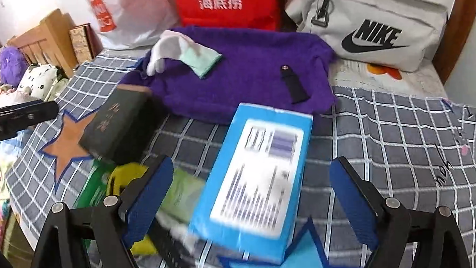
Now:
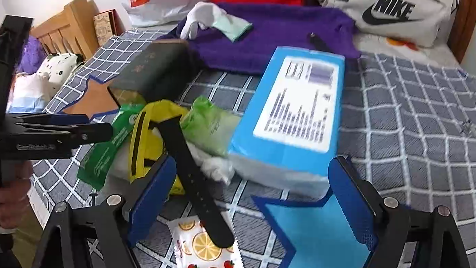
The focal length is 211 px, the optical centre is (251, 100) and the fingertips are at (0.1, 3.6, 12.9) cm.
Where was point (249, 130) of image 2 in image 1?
[206, 212]
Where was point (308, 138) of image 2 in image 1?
[261, 225]
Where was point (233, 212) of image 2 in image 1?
out of view
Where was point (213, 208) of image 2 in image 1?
[184, 266]
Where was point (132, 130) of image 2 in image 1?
[105, 192]
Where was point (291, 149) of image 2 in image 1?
[244, 235]
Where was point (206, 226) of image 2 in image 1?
out of view
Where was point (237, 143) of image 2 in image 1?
[196, 224]
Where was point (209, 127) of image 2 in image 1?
[172, 198]
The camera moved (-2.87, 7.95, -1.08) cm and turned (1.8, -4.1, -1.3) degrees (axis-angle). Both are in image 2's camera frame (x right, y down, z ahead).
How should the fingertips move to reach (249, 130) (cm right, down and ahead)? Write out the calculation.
Match in image 1: (206, 212)
Lens distortion: too large to triangulate
Depth ≈ 17.7 cm
Right of the camera = (x - centre x) × depth / focal length = (249 - 251) × 17.7 / 211 = -0.2 cm
Down from the camera = (y - centre y) × depth / focal length = (130 - 100) × 17.7 / 211 = 2.5 cm
Offset = (right, down, depth) - fingertips = (-0.2, 2.5, 17.7) - (0.1, 3.6, 12.9) = (-0.3, -1.1, 4.8) cm
Between the fingers? no
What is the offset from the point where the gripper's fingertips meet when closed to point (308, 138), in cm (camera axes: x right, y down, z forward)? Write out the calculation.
Match in image 1: (261, 225)
Lens distortion: too large to triangulate
Depth ≈ 16.4 cm
Right of the camera ≈ 4.6 cm
Down from the camera ≈ 3.1 cm
Offset = (right, down, depth) - fingertips = (4.6, 3.1, 16.4) - (0.1, 3.6, 12.9) = (4.5, -0.5, 3.5) cm
Between the fingers? no
